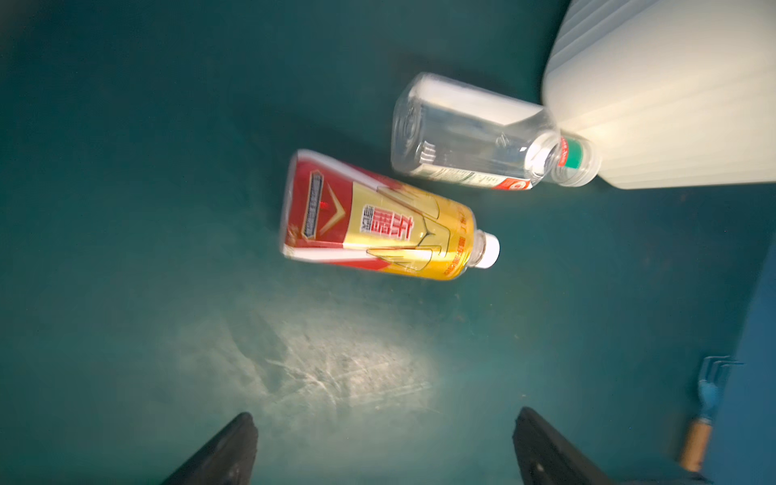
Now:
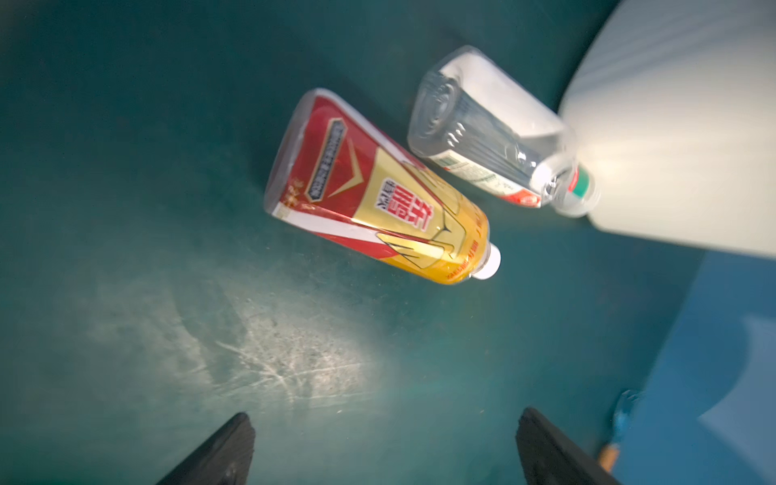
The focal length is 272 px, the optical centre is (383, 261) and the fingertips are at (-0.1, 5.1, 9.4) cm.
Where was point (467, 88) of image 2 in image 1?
[427, 108]
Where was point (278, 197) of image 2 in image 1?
[283, 241]
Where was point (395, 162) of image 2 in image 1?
[371, 190]
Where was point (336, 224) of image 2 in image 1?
[332, 251]
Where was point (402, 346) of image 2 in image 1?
[426, 341]
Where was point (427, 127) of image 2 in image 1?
[403, 147]
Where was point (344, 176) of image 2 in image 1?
[329, 213]
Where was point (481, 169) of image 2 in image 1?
[459, 172]
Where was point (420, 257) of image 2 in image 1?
[412, 262]
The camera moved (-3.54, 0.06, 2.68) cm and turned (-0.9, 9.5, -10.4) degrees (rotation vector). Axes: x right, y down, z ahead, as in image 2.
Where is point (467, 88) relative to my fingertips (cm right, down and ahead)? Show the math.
Same point in image 1: (427, 108)
Lens distortion: small
With the camera's turn undone = (427, 108) rotated by (0.9, -9.5, 10.4) degrees = (409, 112)
Disparity in x = 409 - 467 = -58 px
Pixels from centre = 409 - 383 = 26 px
Depth = (focal length * move right - pixels from centre * move ahead) / disparity = (272 * (-3.54) - 26 * 2.68) / (-58) = (-962.88 - 69.68) / (-58) = -1032.56 / (-58) = 17.8 cm
Right of the camera ~ 5.5 cm
Down from the camera ~ -10.6 cm
From the fingertips = (right, down, depth) - fingertips = (5.5, -10.6, 17.8) - (-0.1, 5.1, 9.4) = (5.6, -15.7, 8.4) cm
Is that point where the fingertips would close? no
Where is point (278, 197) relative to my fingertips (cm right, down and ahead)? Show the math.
Same point in image 1: (283, 241)
Lens distortion: small
With the camera's turn undone = (283, 241) rotated by (0.9, -9.5, 10.4) degrees = (234, 211)
Disparity in x = 234 - 278 = -44 px
Pixels from centre = 234 - 383 = -149 px
Depth = (focal length * move right - pixels from centre * move ahead) / disparity = (272 * (-3.54) - (-149) * 2.68) / (-44) = (-962.88 - (-399.32)) / (-44) = -563.56 / (-44) = 12.8 cm
Right of the camera ~ -4.9 cm
Down from the camera ~ -2.8 cm
From the fingertips = (right, down, depth) - fingertips = (-4.9, -2.8, 12.8) - (-0.1, 5.1, 9.4) = (-4.8, -7.9, 3.4) cm
Is that point where the fingertips would close? no
